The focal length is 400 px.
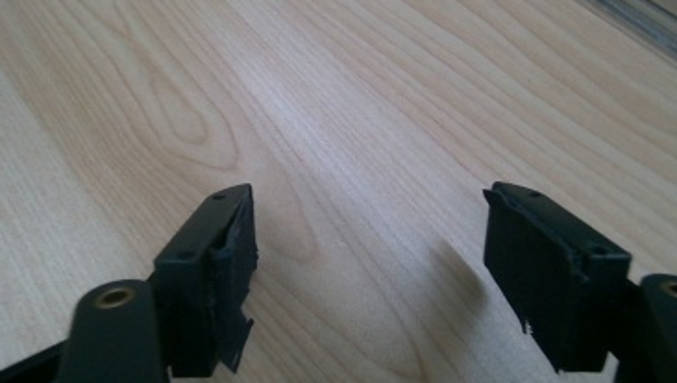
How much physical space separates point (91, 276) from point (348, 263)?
66 millimetres

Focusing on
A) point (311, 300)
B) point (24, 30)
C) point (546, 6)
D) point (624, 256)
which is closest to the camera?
point (624, 256)

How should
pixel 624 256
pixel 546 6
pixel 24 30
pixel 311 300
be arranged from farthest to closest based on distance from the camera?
pixel 546 6
pixel 24 30
pixel 311 300
pixel 624 256

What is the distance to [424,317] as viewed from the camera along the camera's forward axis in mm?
105

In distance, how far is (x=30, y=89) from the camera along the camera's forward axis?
12.5 cm

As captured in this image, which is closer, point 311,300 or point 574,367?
point 574,367

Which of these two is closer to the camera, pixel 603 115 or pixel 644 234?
pixel 644 234

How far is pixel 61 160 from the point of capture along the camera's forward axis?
4.54 inches

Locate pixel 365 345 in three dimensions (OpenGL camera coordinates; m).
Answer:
(0.007, -0.038, -0.100)

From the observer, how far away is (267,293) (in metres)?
0.104

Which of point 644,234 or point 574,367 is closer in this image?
point 574,367

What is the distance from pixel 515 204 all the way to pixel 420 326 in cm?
4.2

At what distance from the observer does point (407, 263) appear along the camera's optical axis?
111 millimetres

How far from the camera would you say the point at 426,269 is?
111 millimetres

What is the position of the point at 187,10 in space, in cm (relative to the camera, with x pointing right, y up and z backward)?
(-5.6, 6.8, -14.8)

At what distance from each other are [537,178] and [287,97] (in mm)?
85

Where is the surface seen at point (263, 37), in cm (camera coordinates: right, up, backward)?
(-2.7, 5.6, -14.5)

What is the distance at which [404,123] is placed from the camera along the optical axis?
13.3 cm

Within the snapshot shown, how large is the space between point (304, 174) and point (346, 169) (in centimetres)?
1.3

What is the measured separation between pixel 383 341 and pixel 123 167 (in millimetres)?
87

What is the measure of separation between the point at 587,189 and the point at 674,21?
0.105 m

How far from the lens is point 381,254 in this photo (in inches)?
4.39

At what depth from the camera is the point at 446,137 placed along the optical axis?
0.432 feet
